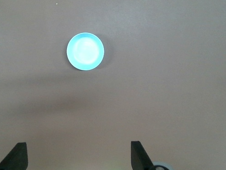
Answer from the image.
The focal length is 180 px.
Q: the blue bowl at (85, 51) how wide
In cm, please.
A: About 12.2 centimeters
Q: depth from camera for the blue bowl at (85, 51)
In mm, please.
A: About 593 millimeters
